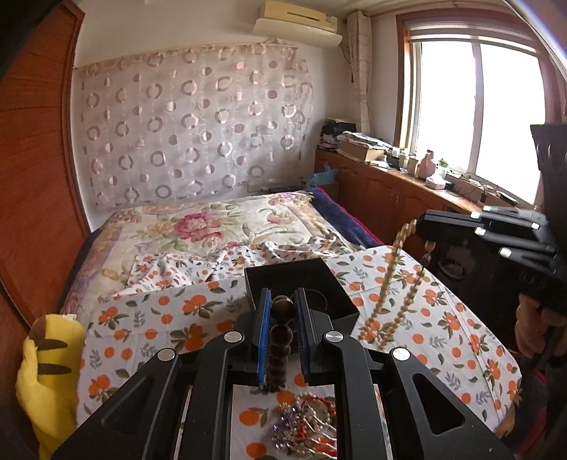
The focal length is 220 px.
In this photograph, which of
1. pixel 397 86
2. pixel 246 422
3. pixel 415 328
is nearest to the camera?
pixel 246 422

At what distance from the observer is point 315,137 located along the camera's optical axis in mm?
2124

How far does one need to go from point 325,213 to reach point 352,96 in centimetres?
155.0

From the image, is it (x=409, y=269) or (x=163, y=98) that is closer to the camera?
(x=409, y=269)

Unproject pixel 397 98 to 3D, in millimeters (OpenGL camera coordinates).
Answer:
(1045, 1306, -1469)

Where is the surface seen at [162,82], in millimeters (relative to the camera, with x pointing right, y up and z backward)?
(-1041, 1365, -1289)

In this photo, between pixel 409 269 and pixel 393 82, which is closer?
pixel 409 269

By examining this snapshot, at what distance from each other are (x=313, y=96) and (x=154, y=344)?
92.27 inches

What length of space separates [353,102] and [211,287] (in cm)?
230.1

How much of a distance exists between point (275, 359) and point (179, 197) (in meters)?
2.10

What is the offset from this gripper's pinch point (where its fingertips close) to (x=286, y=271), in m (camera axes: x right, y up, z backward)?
(0.005, -0.013, -0.212)

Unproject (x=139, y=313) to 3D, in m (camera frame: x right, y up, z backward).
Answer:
(-0.237, -0.120, -0.290)

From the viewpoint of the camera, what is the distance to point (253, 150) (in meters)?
1.97

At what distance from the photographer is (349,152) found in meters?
1.78

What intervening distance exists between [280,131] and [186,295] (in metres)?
1.99

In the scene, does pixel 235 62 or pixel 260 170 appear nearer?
pixel 235 62

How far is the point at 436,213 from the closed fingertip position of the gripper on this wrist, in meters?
0.13

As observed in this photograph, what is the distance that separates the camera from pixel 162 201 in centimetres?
184.6

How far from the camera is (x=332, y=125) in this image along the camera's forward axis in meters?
1.96

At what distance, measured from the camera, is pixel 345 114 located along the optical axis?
6.730ft

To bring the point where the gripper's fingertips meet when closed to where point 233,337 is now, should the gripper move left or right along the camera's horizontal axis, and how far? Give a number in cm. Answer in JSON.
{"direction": "left", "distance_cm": 1.9}

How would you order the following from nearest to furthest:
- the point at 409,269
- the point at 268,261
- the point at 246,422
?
the point at 246,422 → the point at 409,269 → the point at 268,261

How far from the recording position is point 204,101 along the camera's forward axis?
5.066ft

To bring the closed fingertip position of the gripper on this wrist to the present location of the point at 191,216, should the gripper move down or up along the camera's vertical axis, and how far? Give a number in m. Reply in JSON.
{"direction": "up", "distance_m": 0.179}

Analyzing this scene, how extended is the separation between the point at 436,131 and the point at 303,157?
54.30 inches

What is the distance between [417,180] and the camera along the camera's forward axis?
4.314ft

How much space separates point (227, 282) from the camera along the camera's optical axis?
1.224 ft
